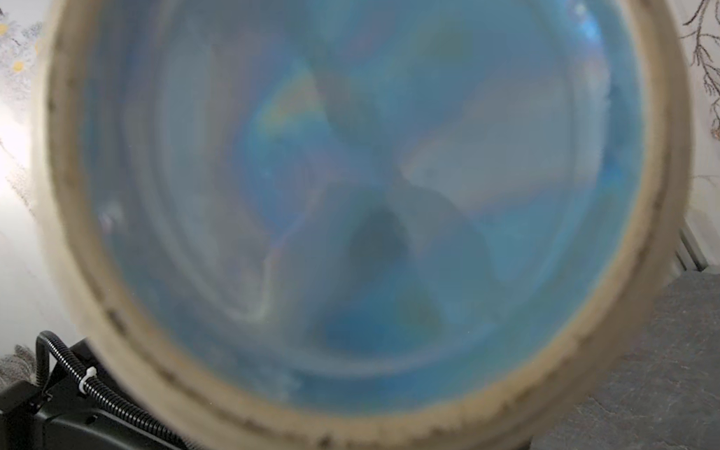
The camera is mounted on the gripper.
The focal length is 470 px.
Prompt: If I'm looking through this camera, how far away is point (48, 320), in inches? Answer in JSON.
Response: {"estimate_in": 28.3}

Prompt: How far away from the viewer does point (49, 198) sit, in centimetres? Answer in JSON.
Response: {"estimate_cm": 5.5}

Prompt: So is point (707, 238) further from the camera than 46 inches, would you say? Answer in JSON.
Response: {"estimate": false}

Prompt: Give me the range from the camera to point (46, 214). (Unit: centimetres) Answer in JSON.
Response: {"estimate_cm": 5.5}

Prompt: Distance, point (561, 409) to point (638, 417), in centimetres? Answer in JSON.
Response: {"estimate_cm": 64.1}

